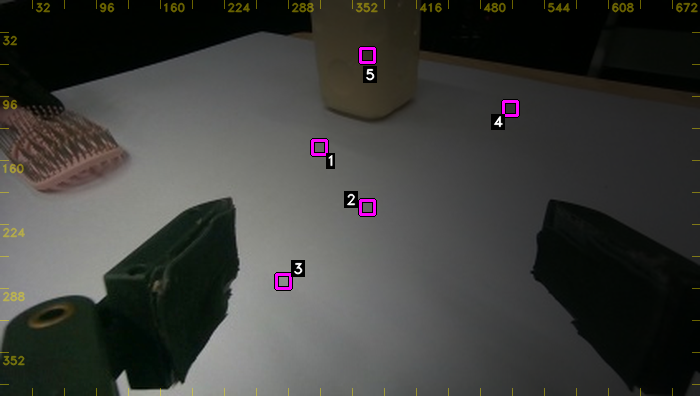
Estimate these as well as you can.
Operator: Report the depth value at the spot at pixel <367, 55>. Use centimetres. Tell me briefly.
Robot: Somewhere near 30.2 centimeters.
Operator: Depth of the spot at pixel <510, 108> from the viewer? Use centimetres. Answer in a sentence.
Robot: That's 34.8 centimeters.
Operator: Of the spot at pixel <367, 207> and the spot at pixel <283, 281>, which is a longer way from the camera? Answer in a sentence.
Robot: The farther one is the spot at pixel <367, 207>.
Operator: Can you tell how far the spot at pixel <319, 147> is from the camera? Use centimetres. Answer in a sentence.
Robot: It's roughly 31.4 centimeters from the lens.
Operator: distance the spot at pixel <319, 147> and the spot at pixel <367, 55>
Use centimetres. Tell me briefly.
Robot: Best guess: 8.8 centimeters.
